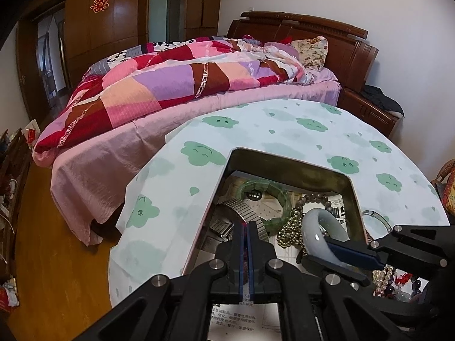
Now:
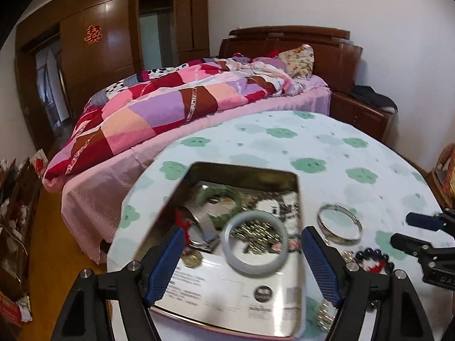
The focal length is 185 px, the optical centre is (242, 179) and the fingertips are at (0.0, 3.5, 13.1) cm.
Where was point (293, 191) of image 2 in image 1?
[339, 193]
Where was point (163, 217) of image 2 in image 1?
[208, 216]
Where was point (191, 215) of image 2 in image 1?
[236, 214]
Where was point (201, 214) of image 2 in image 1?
[248, 214]
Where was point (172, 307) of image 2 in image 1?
[223, 337]
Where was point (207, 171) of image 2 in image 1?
[246, 160]
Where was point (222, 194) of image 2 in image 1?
[263, 189]
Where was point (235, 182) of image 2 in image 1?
[274, 175]
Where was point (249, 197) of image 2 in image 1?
[293, 196]
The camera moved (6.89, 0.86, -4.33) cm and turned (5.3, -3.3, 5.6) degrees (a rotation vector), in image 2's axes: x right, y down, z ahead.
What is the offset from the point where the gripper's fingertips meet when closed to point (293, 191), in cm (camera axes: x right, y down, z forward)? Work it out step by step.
Match in image 1: (339, 193)
Lens distortion: too large to triangulate
Estimated depth ≈ 25.2 cm
Right of the camera ≈ 7.2 cm
Down from the camera ≈ 1.7 cm
From the fingertips = (right, down, depth) − fingertips = (7.2, 1.7, 25.2) − (0.0, 3.5, 13.1) = (7.2, -1.8, 12.1) cm
Would closing now pinch that exact spot? no
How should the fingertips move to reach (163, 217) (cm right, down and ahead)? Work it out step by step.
Match in image 1: (208, 216)
Lens distortion: too large to triangulate
Estimated depth ≈ 18.5 cm
Right of the camera ≈ -8.5 cm
Down from the camera ≈ 4.2 cm
From the fingertips = (right, down, depth) − fingertips = (-8.5, 4.2, 18.5) − (0.0, 3.5, 13.1) = (-8.5, 0.7, 5.4) cm
Would closing now pinch that exact spot? no
